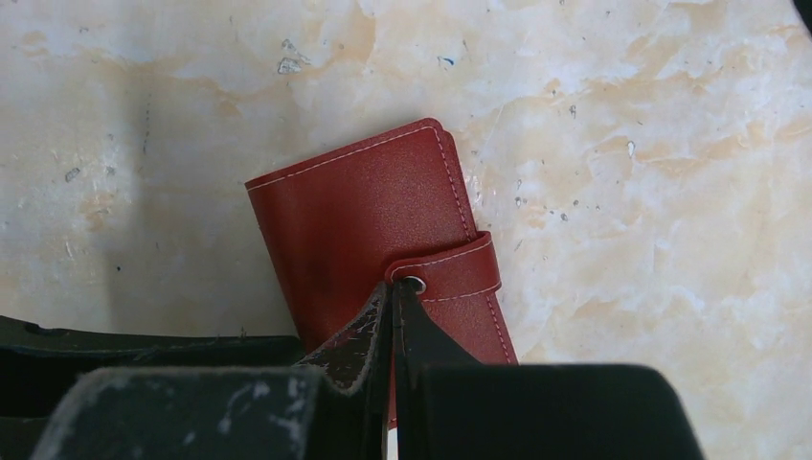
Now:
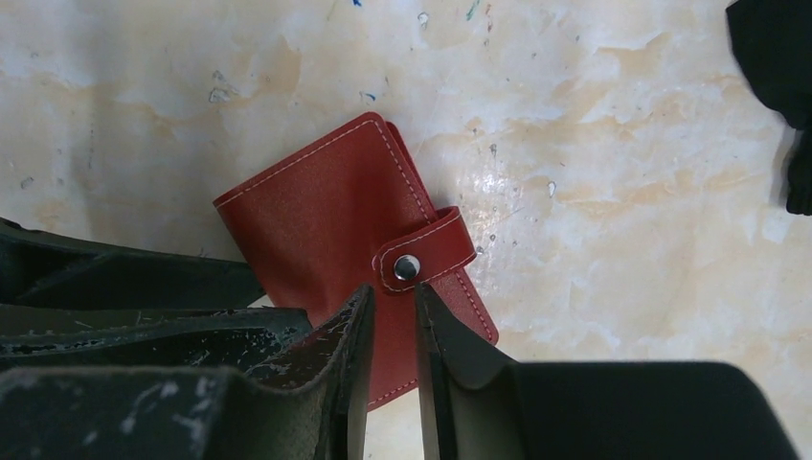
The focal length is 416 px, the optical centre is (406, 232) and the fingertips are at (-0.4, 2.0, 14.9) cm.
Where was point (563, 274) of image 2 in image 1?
[646, 237]
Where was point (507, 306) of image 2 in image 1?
[593, 275]
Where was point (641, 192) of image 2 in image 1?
[716, 146]
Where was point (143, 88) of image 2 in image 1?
[205, 61]
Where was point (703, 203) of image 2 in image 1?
[774, 155]
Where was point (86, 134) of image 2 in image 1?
[141, 116]
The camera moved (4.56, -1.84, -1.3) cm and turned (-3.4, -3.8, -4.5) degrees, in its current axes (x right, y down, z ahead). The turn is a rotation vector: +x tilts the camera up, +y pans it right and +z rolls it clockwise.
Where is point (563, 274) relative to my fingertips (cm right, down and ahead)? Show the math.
Match in image 1: (646, 237)
Lens distortion: small
With the camera's turn undone = (646, 237) rotated by (3.4, 3.8, 4.5) degrees = (684, 233)
Parallax in x = 684 - 563 = 121 px
Pixels from centre = 684 - 406 = 278 px
Depth = (focal length * move right - pixels from centre * move ahead) / parallax = (416 * 4.56 - 278 * (-1.3)) / 121 = (1896.96 - (-361.4)) / 121 = 2258.36 / 121 = 18.7 cm
Right of the camera = (x - centre x) * depth / focal length = (563 - 406) * 18.7 / 416 = 7.1 cm
Down from the camera = (y - centre y) * depth / focal length = (274 - 232) * 18.7 / 416 = 1.9 cm
Offset = (right, down, depth) - fingertips = (7.1, 1.9, 18.7) - (-0.4, 2.0, 14.9) = (7.5, -0.1, 3.8) cm
If I closed now, would that point be between the fingertips? no
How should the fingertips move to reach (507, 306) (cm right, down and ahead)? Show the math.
Match in image 1: (593, 275)
Lens distortion: small
With the camera's turn undone = (593, 275) rotated by (3.4, 3.8, 4.5) degrees = (623, 267)
Parallax in x = 623 - 507 = 116 px
Pixels from centre = 623 - 406 = 217 px
Depth = (focal length * move right - pixels from centre * move ahead) / parallax = (416 * 4.56 - 217 * (-1.3)) / 116 = (1896.96 - (-282.1)) / 116 = 2179.06 / 116 = 18.8 cm
Right of the camera = (x - centre x) * depth / focal length = (507 - 406) * 18.8 / 416 = 4.6 cm
Down from the camera = (y - centre y) * depth / focal length = (306 - 232) * 18.8 / 416 = 3.3 cm
Offset = (right, down, depth) - fingertips = (4.6, 3.3, 18.8) - (-0.4, 2.0, 14.9) = (5.0, 1.3, 3.9) cm
If I closed now, would that point be between the fingertips? no
